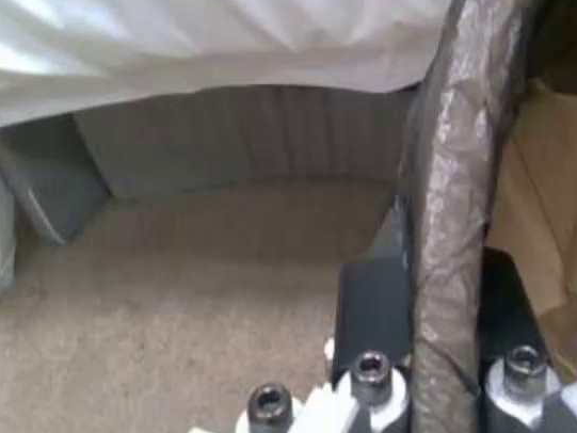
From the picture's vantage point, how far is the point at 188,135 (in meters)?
0.773

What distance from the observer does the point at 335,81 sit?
0.522 metres

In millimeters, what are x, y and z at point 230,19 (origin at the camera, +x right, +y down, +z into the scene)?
(-51, -135, 491)

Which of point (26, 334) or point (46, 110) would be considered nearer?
point (46, 110)

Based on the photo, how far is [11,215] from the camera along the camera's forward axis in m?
0.794

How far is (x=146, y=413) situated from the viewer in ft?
2.046

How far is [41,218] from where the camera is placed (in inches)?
31.54

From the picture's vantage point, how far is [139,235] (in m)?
0.805

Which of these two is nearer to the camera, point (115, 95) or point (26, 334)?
point (115, 95)

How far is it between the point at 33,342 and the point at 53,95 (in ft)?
0.857

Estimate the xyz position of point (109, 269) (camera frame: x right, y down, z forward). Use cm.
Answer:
(-24.6, 5.5, 77.6)

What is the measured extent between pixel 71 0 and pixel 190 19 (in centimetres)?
11.3

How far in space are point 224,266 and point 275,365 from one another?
0.154 meters

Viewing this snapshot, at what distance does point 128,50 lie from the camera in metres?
0.541

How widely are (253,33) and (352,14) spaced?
3.83 inches

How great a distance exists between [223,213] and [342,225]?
0.596 feet

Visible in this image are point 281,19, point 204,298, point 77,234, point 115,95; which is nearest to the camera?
point 281,19

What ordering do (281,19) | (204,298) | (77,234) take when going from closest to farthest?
1. (281,19)
2. (204,298)
3. (77,234)

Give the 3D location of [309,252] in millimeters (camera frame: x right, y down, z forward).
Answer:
(31, 36, 713)

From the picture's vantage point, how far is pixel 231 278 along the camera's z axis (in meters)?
0.716

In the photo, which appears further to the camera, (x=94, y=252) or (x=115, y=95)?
(x=94, y=252)

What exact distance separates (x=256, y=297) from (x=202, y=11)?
0.966 ft

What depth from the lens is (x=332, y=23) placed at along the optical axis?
1.519 feet
